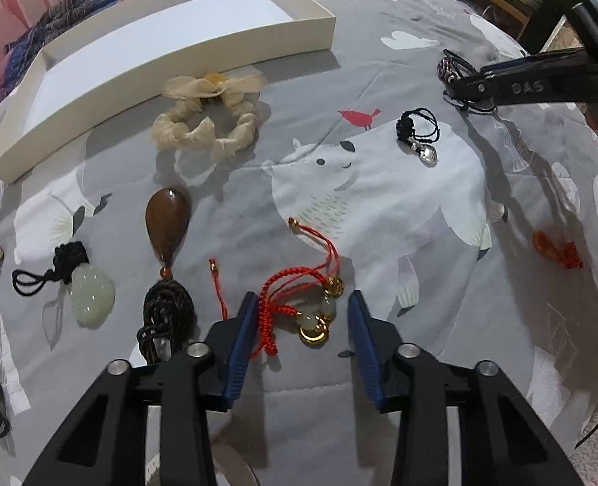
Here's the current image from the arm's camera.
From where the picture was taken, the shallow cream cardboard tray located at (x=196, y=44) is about 14.5 cm away.
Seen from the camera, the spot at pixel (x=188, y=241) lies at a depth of 13.7 cm.
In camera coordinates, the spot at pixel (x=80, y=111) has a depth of 13.9 cm.
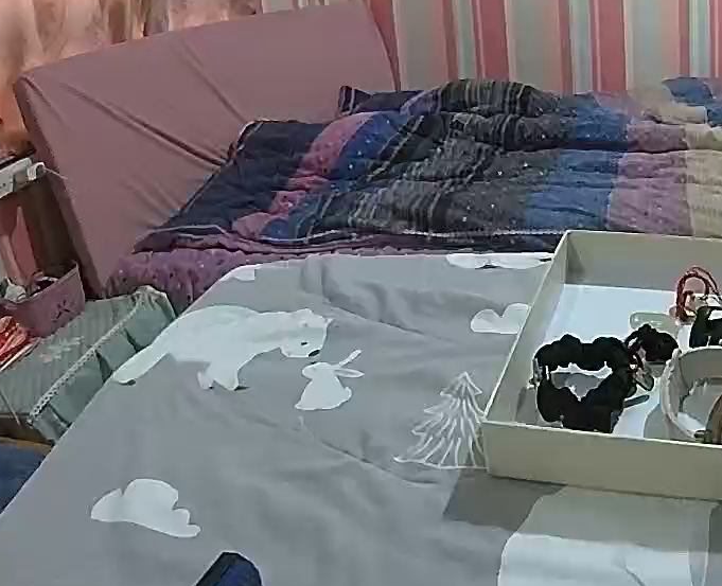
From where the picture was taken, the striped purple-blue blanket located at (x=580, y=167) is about 150.4 cm away.
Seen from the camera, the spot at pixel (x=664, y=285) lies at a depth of 44.6 cm.
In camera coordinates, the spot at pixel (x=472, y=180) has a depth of 152.5 cm.
